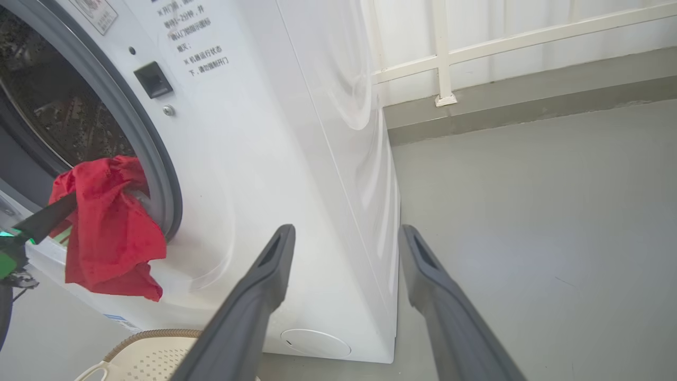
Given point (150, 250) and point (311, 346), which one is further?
point (311, 346)

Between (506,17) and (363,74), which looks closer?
(363,74)

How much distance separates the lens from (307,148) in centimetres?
17.0

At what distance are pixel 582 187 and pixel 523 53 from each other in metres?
0.49

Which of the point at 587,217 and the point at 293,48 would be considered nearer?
the point at 293,48

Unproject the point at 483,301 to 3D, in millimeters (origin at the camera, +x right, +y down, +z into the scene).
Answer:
(226, 178, 396)

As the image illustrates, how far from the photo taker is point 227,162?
17.8 cm

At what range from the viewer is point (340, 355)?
360mm

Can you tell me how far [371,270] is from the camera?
0.957 ft

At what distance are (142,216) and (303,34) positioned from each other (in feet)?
0.75

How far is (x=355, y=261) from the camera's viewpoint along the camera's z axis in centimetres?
23.8

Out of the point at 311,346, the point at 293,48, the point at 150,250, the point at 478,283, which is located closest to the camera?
the point at 293,48

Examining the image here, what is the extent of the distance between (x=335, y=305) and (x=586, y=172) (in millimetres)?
601

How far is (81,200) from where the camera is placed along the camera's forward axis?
22.3 centimetres

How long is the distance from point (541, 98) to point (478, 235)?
1.541 ft

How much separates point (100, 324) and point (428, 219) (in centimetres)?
81.4

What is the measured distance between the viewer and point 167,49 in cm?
13.7

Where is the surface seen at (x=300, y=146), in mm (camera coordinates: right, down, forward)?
(-23, -26, 162)

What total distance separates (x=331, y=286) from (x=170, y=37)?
0.725 ft

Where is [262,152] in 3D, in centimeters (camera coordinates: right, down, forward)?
(-4.8, -2.3, 16.4)

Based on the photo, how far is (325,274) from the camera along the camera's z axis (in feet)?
0.77

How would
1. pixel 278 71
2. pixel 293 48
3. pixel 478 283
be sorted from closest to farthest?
pixel 278 71 < pixel 293 48 < pixel 478 283

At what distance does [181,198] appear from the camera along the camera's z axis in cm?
23.9
